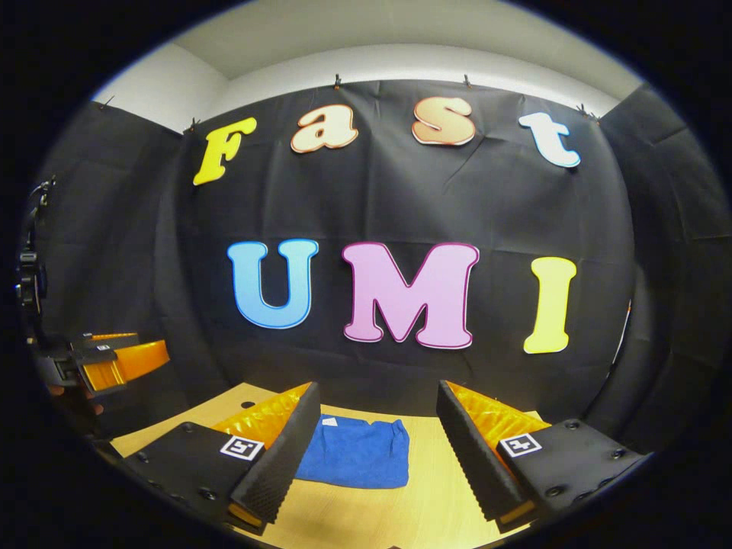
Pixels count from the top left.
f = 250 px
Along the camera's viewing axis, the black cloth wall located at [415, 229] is 64.4 cm out.
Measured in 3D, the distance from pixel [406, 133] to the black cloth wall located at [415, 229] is 37.7 cm.
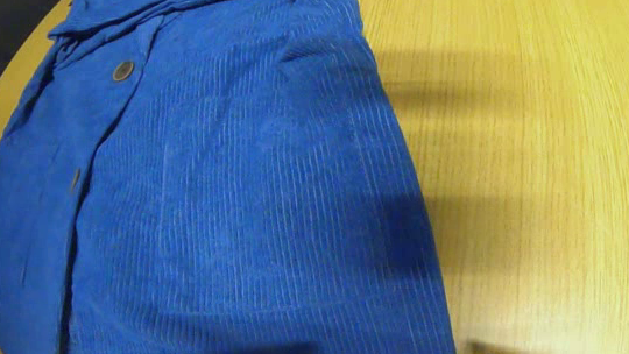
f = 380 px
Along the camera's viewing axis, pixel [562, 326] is 11.9 cm out.
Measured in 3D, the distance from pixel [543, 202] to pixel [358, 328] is 10.5 cm.
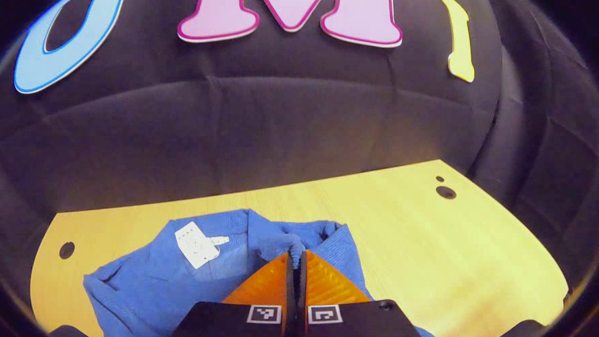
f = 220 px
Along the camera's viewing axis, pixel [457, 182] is 44.7 cm out.
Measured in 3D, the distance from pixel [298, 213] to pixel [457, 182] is 42.0 cm.
